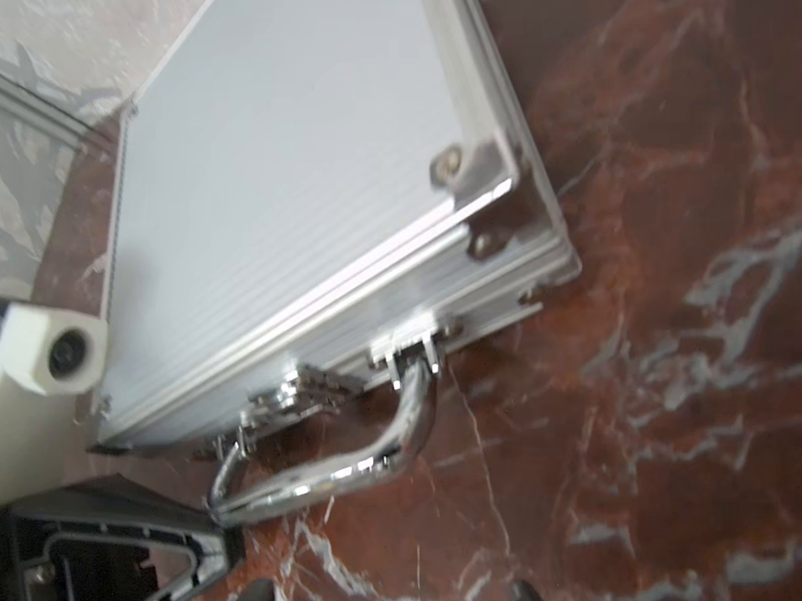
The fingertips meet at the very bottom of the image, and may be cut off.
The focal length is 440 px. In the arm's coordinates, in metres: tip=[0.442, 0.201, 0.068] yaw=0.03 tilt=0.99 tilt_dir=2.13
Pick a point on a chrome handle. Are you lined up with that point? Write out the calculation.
Chrome handle: pixel (248, 509)
Spot straight below the gripper: (498, 573)
Offset right in the image ≈ -0.084 m
Offset up in the image ≈ 0.018 m
Image right, in the arm's axes = (cos(yaw), sin(yaw)) = (cos(0.03), sin(0.03)) = (1.000, 0.030)
Image up, in the arm's axes = (-sin(yaw), cos(yaw)) = (-0.030, 1.000)
Move = offset right * image right + offset up * image up = -0.084 * (1.000, 0.030) + 0.018 * (-0.030, 1.000) = (-0.085, 0.015) m
New position = tip + move = (0.442, 0.201) + (-0.085, 0.015) = (0.357, 0.216) m
Length of the move = sqrt((-0.085)^2 + 0.015^2) = 0.086 m
Lined up (within 0.02 m)? 0.086 >= 0.02, so no
